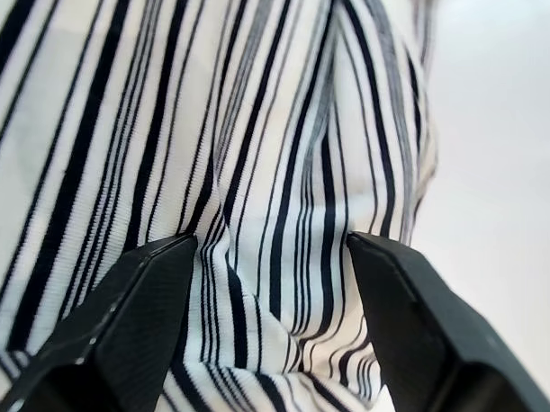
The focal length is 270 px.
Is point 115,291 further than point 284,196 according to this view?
No

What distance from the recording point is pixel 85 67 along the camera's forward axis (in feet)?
0.254

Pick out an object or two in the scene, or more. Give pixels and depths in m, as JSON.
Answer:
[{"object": "T-shirt", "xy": [258, 126], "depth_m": 0.101}]

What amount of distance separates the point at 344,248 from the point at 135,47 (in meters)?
0.096

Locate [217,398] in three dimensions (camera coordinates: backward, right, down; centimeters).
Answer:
(-8.8, -1.9, 6.5)

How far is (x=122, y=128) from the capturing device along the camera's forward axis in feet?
0.276

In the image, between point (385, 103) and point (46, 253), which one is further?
point (385, 103)

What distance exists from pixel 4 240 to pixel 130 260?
0.032 meters

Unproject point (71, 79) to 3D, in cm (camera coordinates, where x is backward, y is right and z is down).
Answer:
(-7.6, -5.5, -3.4)

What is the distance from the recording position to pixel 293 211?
0.105 meters

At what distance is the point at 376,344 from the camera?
7.6cm

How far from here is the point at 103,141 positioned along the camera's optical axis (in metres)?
0.082

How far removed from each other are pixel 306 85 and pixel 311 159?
28 millimetres

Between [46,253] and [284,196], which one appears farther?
[284,196]

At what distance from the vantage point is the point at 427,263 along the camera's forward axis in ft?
0.232

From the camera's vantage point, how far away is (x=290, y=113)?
0.105 meters

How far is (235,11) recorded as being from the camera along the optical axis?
0.094 meters

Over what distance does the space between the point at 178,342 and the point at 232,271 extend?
0.029 metres
